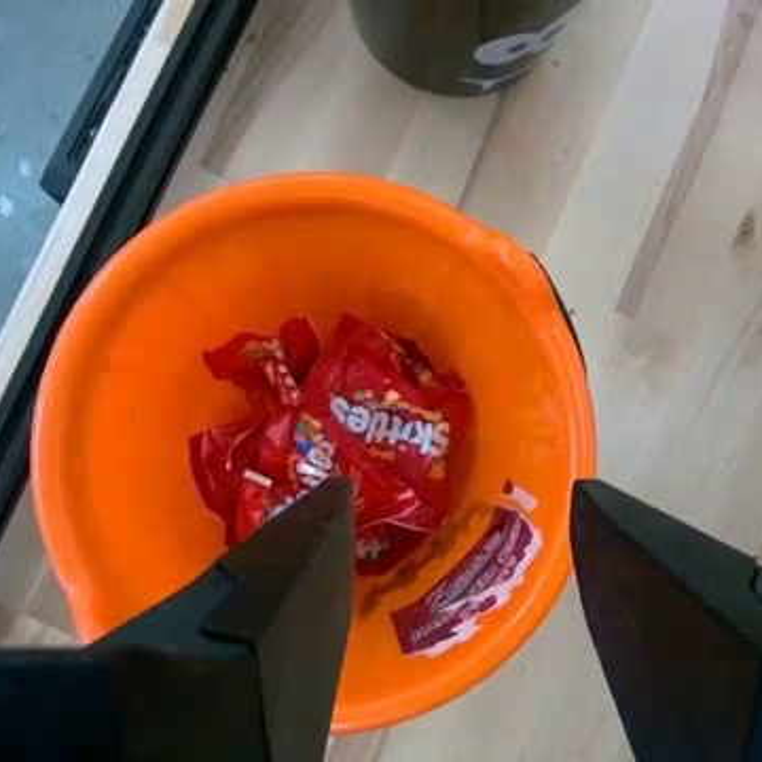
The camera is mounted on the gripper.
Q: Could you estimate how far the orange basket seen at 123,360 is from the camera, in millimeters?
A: Around 222 mm
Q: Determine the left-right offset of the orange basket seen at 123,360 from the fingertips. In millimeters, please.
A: Left 101 mm
